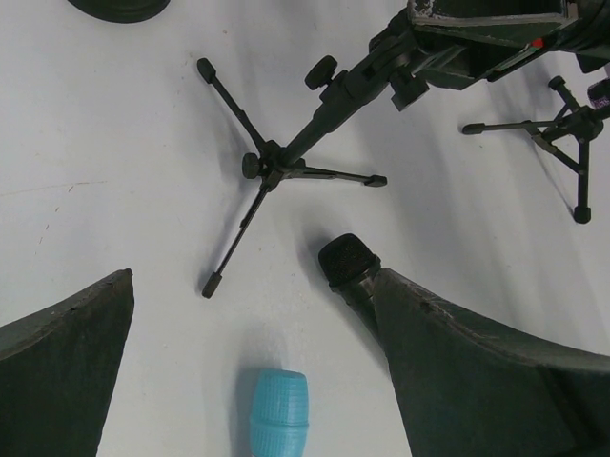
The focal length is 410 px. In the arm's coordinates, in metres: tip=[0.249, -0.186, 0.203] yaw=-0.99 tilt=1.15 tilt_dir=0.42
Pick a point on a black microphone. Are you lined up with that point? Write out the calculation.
Black microphone: at (348, 261)
Going straight down, the gripper lands at: (177, 312)
Error right in the picture ≈ 0.135 m
Error up in the picture ≈ 0.042 m
Picture right, in the arm's axes = (cos(yaw), sin(yaw)) = (cos(-0.99), sin(-0.99)) = (0.549, -0.836)
Picture up, in the arm's axes = (-sin(yaw), cos(yaw)) = (0.836, 0.549)
Move = error right · picture right + error up · picture up = 0.135 · (0.549, -0.836) + 0.042 · (0.836, 0.549) = (0.109, -0.090) m
New position = tip + move = (0.249, -0.186) + (0.109, -0.090) = (0.358, -0.276) m
Distance to move = √(0.109² + (-0.090)²) = 0.141 m
Lined up (within 0.02 m)? 0.141 ≥ 0.02, so no
